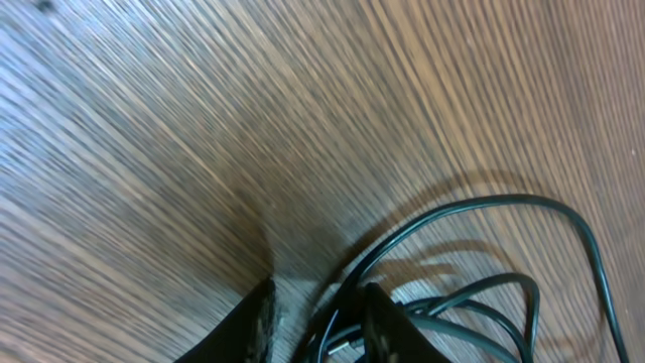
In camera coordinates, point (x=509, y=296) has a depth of 13 centimeters.
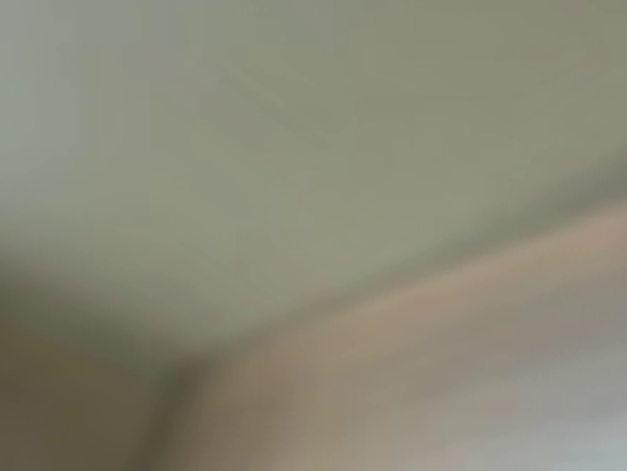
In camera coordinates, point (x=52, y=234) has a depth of 85 centimeters.
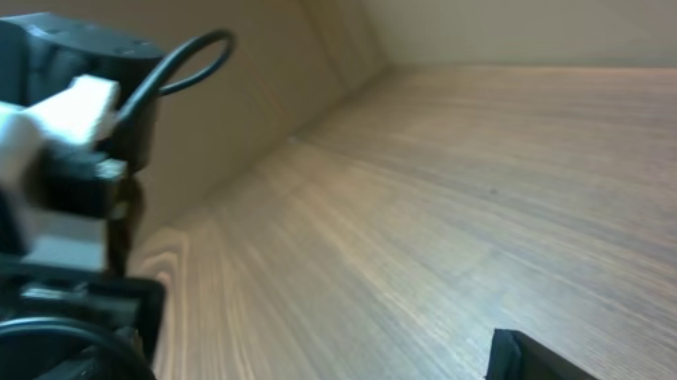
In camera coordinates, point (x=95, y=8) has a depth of 77 centimeters.
